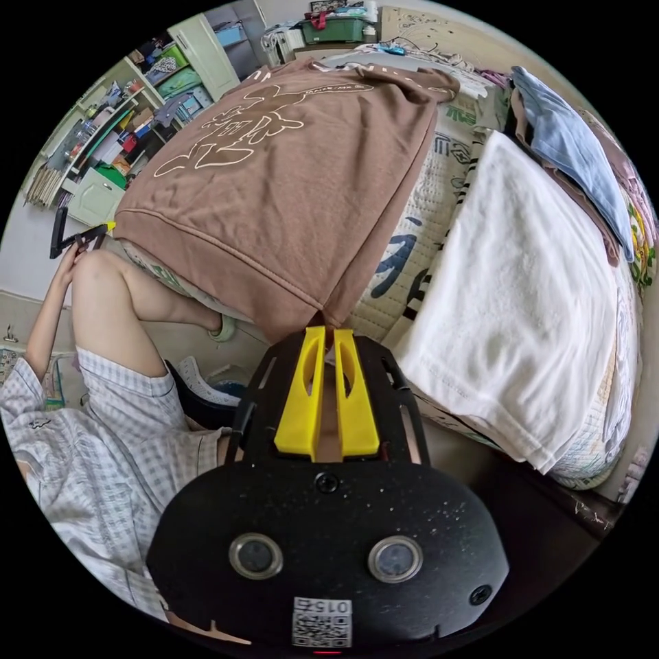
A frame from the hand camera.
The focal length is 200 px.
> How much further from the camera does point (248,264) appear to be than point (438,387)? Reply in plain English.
6 centimetres more distance.
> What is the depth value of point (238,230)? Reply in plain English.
20 centimetres.
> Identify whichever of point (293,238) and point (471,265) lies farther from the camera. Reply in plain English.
Point (293,238), by depth.
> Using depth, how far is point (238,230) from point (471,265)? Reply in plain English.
Roughly 26 centimetres.
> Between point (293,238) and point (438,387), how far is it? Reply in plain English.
It comes to 20 centimetres.
